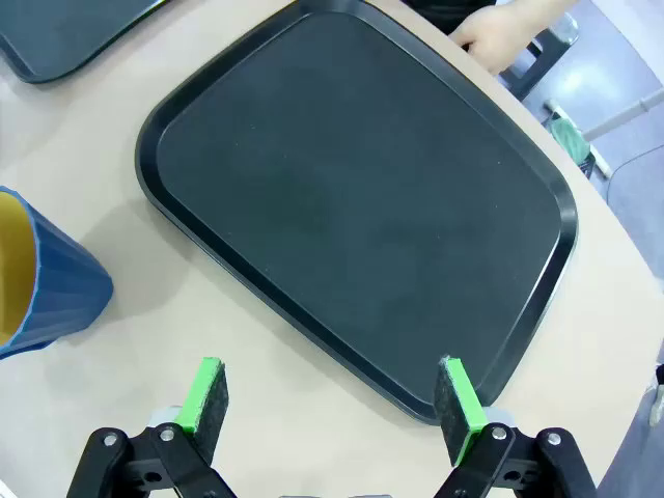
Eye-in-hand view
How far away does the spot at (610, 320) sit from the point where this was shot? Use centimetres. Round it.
Approx. 33 centimetres
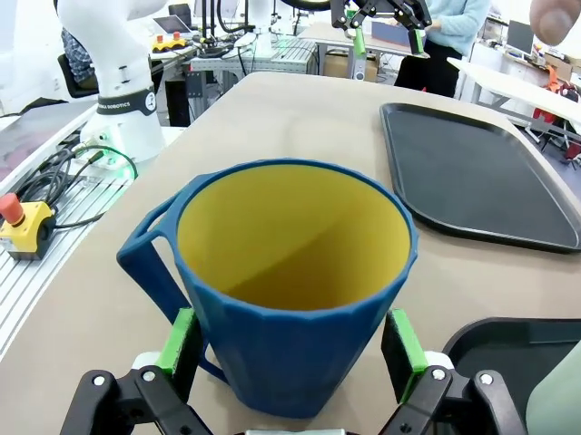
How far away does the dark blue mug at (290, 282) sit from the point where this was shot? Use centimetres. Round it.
Approx. 17 centimetres
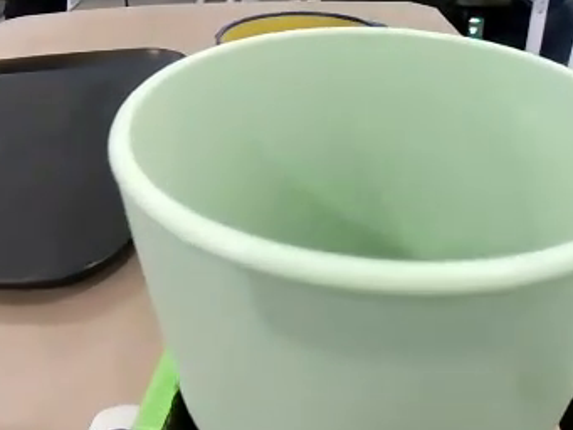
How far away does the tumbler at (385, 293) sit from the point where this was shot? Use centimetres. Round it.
Approx. 6 centimetres
